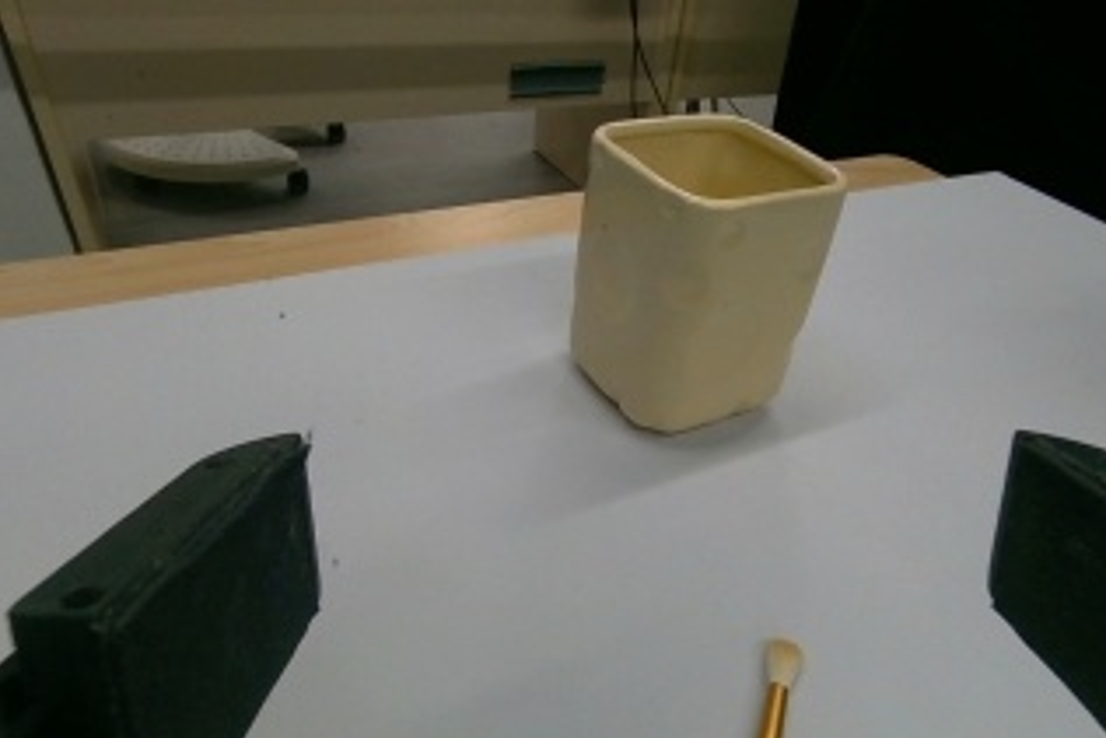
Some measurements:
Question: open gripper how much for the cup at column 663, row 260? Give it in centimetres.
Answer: 9.5 centimetres

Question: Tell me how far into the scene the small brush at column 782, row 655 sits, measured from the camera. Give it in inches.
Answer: 9.7 inches

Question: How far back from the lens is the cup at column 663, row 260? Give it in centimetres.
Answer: 27.4 centimetres

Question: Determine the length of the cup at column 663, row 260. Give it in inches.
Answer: 5.3 inches

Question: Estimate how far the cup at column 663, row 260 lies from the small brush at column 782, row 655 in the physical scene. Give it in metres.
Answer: 0.142 metres

